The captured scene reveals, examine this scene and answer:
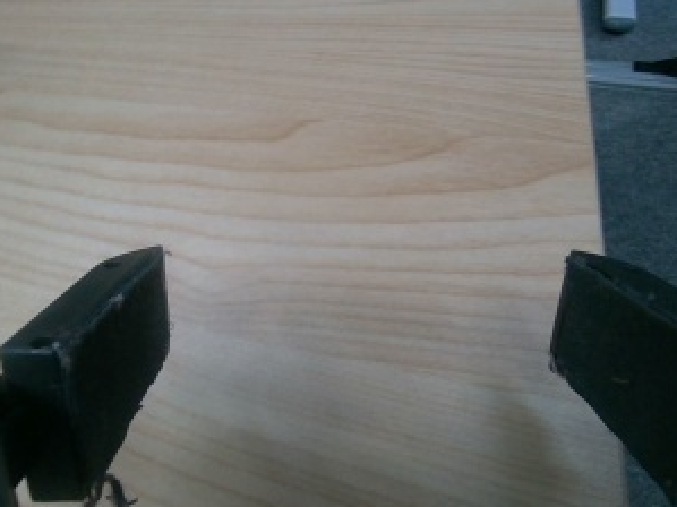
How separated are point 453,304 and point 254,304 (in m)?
0.05

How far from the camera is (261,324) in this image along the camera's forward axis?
0.13 meters

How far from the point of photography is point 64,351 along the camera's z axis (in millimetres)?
60

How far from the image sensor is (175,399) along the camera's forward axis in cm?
11.6

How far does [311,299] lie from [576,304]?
6.5 centimetres

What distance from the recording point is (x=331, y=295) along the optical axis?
0.433ft

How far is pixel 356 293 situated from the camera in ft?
0.43

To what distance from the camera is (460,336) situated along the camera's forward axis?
4.86 inches

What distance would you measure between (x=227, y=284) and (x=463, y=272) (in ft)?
0.21

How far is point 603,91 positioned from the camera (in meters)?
1.13

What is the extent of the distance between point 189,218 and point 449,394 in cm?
9.1

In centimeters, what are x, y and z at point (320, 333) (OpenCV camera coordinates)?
(-0.5, 2.0, 12.5)

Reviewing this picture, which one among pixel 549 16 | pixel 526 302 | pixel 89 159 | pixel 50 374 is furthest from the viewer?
pixel 549 16

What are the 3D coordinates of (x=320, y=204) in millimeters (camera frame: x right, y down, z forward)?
(-6, -15, 151)

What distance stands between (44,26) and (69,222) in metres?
0.14

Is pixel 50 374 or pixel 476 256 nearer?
pixel 50 374

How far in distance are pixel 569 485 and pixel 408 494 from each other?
33 millimetres

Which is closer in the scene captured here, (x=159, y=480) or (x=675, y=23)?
(x=159, y=480)

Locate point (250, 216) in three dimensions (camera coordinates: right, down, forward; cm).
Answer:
(-2.7, -1.1, 15.0)

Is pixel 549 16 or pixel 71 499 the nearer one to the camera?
pixel 71 499

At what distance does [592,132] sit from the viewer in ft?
0.54

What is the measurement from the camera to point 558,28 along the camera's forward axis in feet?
0.66

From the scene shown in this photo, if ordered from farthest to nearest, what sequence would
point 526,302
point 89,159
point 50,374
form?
1. point 89,159
2. point 526,302
3. point 50,374
